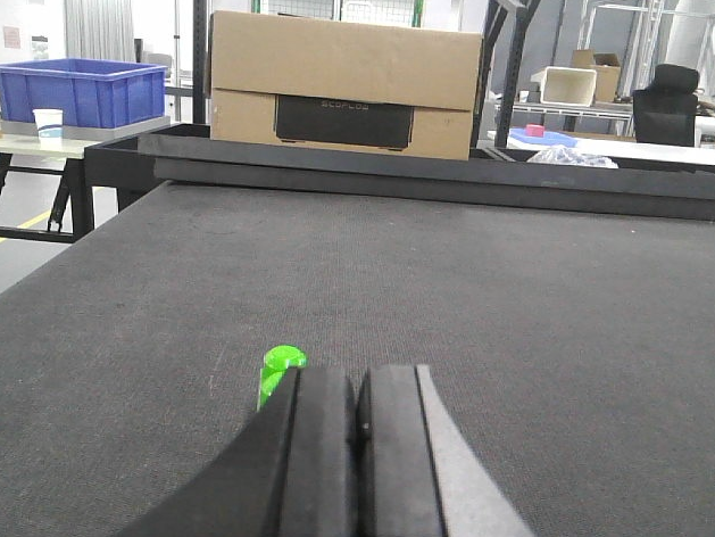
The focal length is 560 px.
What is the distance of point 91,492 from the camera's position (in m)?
0.305

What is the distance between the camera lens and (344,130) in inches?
37.67

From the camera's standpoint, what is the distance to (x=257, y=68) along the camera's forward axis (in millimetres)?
918

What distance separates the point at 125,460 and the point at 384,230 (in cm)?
52.6

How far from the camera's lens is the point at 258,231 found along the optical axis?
0.746m

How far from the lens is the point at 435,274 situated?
651 mm

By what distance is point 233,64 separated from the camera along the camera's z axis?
36.00 inches

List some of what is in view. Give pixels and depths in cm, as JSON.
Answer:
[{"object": "bin", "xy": [81, 92], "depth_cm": 142.0}]

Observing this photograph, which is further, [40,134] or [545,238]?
[40,134]

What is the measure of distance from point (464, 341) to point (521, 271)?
0.727 feet

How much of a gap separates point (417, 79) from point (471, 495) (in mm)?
930

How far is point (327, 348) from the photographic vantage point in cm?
46.6

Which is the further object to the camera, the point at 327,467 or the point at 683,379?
the point at 683,379

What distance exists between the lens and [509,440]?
0.374 meters

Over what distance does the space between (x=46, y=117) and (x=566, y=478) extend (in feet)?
4.705

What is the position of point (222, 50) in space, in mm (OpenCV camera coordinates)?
(-225, -362, 913)

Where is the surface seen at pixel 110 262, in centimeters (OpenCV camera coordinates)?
(-27.0, -0.7, 60.9)
